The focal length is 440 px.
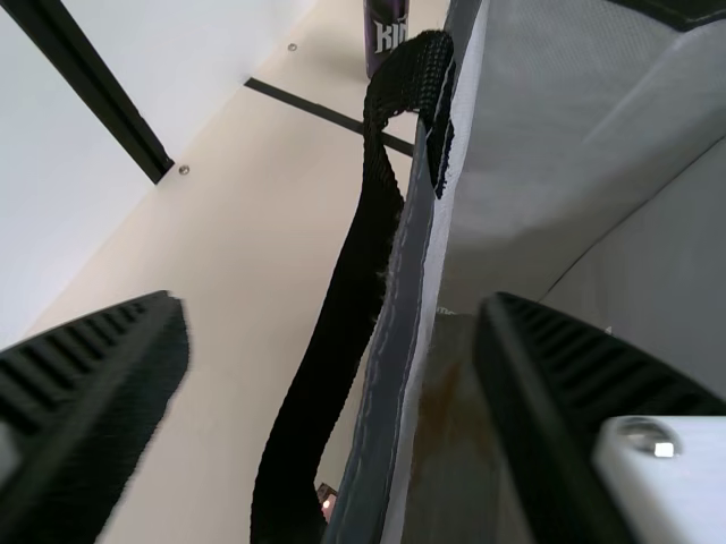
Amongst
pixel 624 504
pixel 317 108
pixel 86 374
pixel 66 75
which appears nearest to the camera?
pixel 624 504

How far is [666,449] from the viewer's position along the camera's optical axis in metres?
0.063

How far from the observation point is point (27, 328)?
1.665ft

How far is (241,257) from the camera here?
53.2 centimetres

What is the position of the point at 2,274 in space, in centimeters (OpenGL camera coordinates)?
(-37.2, -1.0, -45.2)

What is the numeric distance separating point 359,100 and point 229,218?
243 mm

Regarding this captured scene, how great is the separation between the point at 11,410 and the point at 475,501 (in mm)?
427

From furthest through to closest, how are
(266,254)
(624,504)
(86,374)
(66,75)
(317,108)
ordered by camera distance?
1. (317,108)
2. (266,254)
3. (66,75)
4. (86,374)
5. (624,504)

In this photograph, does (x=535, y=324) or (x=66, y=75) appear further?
(x=66, y=75)

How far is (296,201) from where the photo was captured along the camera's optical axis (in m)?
0.558

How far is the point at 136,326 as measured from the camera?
9.7cm

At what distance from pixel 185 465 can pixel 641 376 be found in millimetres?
467

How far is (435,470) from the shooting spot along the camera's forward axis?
1.393ft

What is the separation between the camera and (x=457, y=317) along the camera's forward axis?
0.479 metres

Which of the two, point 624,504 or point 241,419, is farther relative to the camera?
point 241,419

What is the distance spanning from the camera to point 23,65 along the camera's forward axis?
0.382 m

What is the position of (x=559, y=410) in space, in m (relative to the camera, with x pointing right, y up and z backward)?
(0.034, -0.026, -0.077)

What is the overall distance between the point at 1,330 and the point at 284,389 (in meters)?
0.318

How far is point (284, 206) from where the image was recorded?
556 mm

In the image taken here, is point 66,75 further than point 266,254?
No

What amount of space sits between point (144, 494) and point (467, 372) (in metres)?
0.347

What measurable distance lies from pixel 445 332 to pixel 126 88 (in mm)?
436

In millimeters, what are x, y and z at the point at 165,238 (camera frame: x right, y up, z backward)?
(-246, 33, -549)
